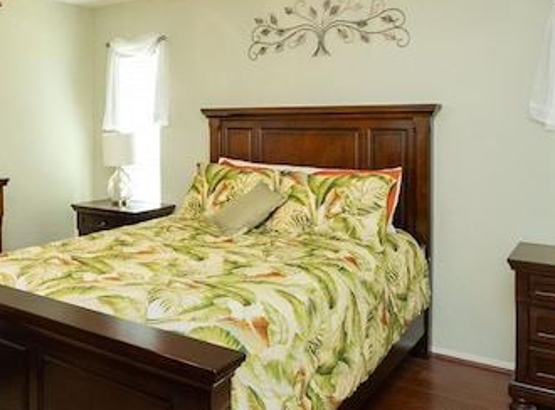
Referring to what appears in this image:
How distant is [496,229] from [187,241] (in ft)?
5.94

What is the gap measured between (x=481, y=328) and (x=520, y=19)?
183 cm

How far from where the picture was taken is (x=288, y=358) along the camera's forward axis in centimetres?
209

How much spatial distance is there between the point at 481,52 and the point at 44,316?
111 inches

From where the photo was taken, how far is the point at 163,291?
225 cm

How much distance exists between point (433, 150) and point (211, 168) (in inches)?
57.5

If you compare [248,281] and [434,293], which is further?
[434,293]

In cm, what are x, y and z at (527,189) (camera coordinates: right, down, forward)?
(141, -11, 345)

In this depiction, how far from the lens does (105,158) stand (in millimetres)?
4506

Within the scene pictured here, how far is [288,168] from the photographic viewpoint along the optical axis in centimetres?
378

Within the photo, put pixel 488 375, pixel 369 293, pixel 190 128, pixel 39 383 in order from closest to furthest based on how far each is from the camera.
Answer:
1. pixel 39 383
2. pixel 369 293
3. pixel 488 375
4. pixel 190 128

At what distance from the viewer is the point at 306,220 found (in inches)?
134

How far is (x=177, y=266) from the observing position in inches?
105

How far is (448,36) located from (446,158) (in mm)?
753

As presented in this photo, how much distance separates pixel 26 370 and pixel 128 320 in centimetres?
49

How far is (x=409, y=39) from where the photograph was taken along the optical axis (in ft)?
12.0

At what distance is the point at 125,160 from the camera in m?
4.45

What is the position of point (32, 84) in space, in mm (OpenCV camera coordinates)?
(-2057, -1006, 4618)

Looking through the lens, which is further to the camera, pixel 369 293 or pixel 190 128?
pixel 190 128

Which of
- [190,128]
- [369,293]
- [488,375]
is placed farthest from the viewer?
[190,128]

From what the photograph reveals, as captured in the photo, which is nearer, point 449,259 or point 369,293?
point 369,293

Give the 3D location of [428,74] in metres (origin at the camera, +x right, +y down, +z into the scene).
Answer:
(0.93, -0.82, 3.64)

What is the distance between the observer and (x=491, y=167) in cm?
353
